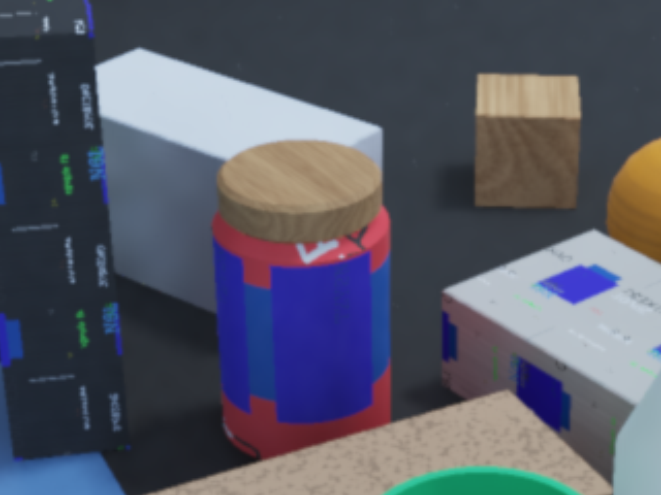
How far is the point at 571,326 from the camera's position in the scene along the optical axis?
2.315 feet

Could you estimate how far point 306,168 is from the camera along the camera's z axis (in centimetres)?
67.8

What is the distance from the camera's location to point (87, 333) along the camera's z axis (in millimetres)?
693

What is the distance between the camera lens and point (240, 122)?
2.610 feet

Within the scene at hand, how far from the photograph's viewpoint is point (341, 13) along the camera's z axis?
111.0 cm

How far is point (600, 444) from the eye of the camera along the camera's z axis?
68.2cm

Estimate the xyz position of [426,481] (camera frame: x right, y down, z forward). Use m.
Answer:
(0.027, 0.066, 0.537)

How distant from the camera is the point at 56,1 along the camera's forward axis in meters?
0.664

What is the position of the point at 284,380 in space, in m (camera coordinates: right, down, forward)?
(-0.016, 0.047, 0.681)

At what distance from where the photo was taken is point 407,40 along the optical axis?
3.521 ft

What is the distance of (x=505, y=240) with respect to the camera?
2.823 feet
